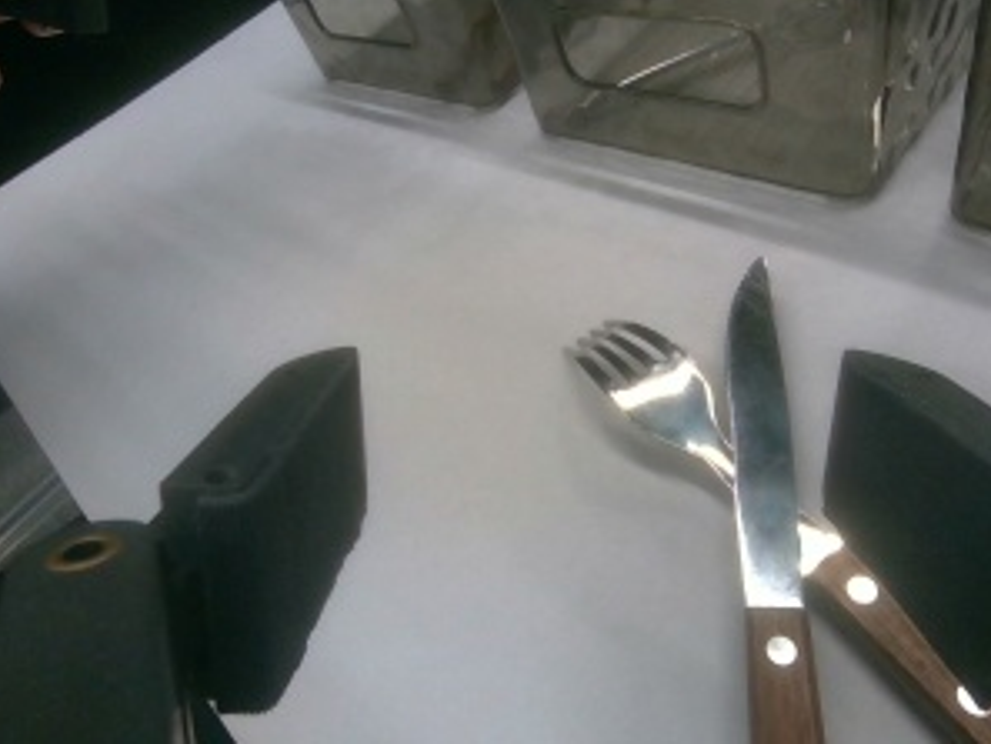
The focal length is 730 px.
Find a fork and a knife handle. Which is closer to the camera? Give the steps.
Fork: at (635, 365), depth ≈ 20.8 cm
Knife handle: at (782, 695), depth ≈ 14.4 cm
Depths: 14.4 < 20.8
Closer to the camera: knife handle
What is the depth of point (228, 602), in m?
0.068
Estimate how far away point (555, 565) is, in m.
0.190
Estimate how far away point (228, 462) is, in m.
0.072
